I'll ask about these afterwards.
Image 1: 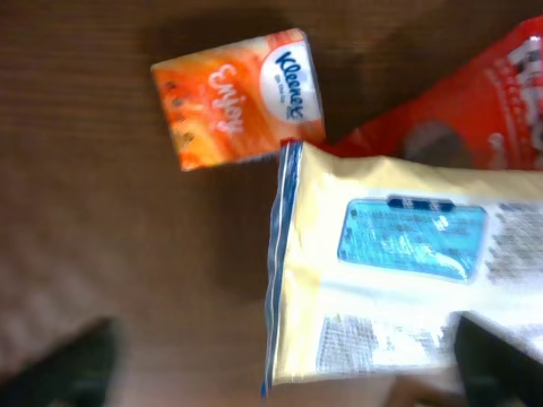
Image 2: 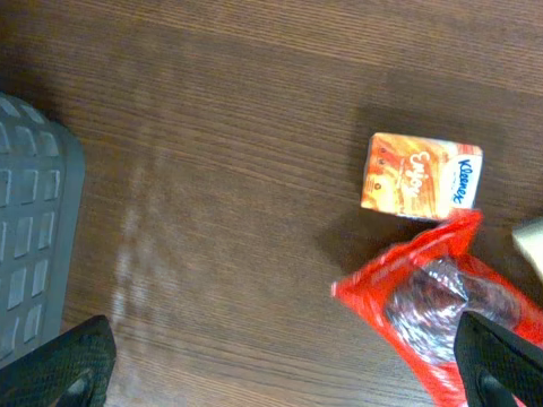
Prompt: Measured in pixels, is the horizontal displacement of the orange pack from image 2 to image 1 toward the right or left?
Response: Left

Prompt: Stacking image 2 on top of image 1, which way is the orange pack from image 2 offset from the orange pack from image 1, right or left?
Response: Right

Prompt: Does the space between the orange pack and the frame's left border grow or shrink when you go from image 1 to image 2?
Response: Grow

